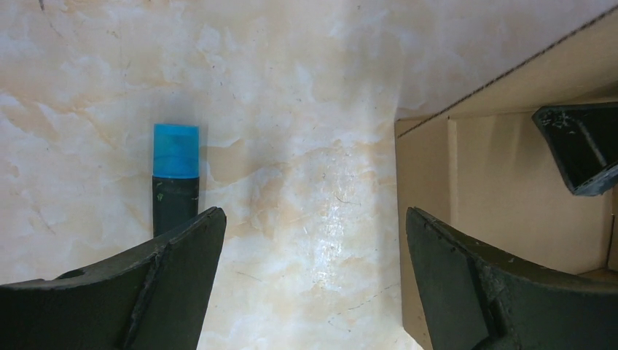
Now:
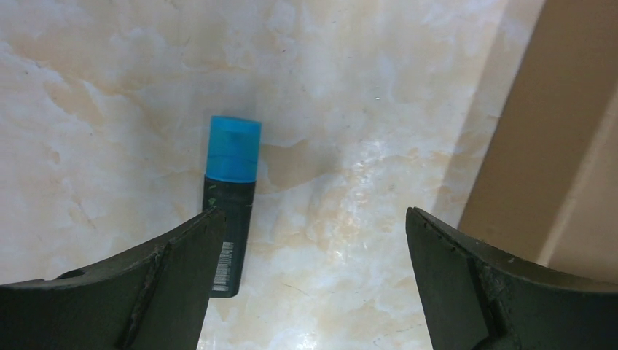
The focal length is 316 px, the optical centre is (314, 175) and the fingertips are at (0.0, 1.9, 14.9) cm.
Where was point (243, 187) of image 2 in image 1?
[187, 182]
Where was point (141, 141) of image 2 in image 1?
[93, 151]
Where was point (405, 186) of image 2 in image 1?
[334, 173]
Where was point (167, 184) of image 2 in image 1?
[120, 187]
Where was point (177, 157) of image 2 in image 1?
[127, 163]
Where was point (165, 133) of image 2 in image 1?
[115, 143]
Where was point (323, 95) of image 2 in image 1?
[252, 100]
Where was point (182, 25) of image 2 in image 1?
[123, 51]
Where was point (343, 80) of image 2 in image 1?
[268, 87]
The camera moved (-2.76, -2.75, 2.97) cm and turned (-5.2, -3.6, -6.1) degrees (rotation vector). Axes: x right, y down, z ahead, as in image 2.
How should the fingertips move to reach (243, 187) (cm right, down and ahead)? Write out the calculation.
Match in image 1: (187, 182)
Lens distortion: small
Corrected for the turn = (187, 182) rotated by (5.2, 3.6, 6.1) degrees = (211, 141)
Disparity in y = 141 - 187 = -46 px
Pixels from centre = 141 - 175 = -34 px
Depth = (focal length * move down - pixels from centre * move ahead) / disparity = (316 * (-2.75) - (-34) * 2.97) / (-46) = (-869 - (-100.98)) / (-46) = -768.02 / (-46) = 16.7 cm
Right of the camera = (x - centre x) * depth / focal length = (243 - 314) * 16.7 / 316 = -3.8 cm
Down from the camera = (y - centre y) * depth / focal length = (187 - 175) * 16.7 / 316 = 0.6 cm
From the fingertips = (right, down, depth) - fingertips = (-3.8, 0.6, 16.7) - (0.0, 1.9, 14.9) = (-3.8, -1.3, 1.8) cm
Between the fingers? no
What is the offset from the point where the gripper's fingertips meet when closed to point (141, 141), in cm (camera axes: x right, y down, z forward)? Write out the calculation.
Match in image 1: (93, 151)
Lens distortion: small
Corrected for the turn = (93, 151) rotated by (5.2, 3.6, 6.1) degrees = (124, 102)
Disparity in y = 102 - 141 = -39 px
Pixels from centre = 102 - 175 = -73 px
Depth = (focal length * move down - pixels from centre * move ahead) / disparity = (316 * (-2.75) - (-73) * 2.97) / (-39) = (-869 - (-216.81)) / (-39) = -652.19 / (-39) = 16.7 cm
Right of the camera = (x - centre x) * depth / focal length = (141 - 314) * 16.7 / 316 = -9.1 cm
Down from the camera = (y - centre y) * depth / focal length = (141 - 175) * 16.7 / 316 = -1.8 cm
From the fingertips = (right, down, depth) - fingertips = (-9.1, -1.8, 16.7) - (0.0, 1.9, 14.9) = (-9.1, -3.7, 1.8) cm
Between the fingers? no
